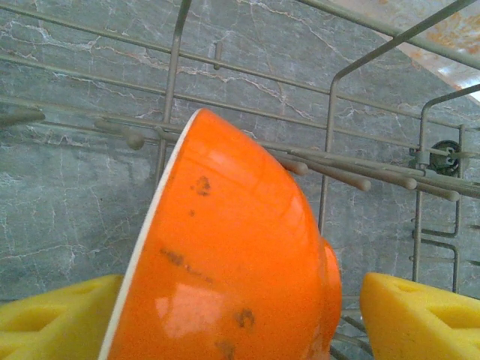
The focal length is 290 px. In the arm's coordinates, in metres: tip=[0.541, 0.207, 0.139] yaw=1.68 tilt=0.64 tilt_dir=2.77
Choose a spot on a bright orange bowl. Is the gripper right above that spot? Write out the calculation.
Bright orange bowl: pixel (232, 277)
Where the gripper would land: (244, 287)
Gap right in the image ≈ -0.012 m
Gap up in the image ≈ 0.009 m
Image right, in the arm's axes = (cos(yaw), sin(yaw)) = (cos(1.68), sin(1.68)) = (-0.109, 0.994)
Image up, in the arm's axes = (-sin(yaw), cos(yaw)) = (-0.994, -0.109)
Move = gap right × image right + gap up × image up = -0.012 × (-0.109, 0.994) + 0.009 × (-0.994, -0.109) = (-0.008, -0.013) m
New position = tip + move = (0.541, 0.207) + (-0.008, -0.013) = (0.533, 0.194) m
Distance to move = √((-0.008)² + (-0.013)²) = 0.015 m
Lined up (within 0.02 m)? 0.015 < 0.02, so yes
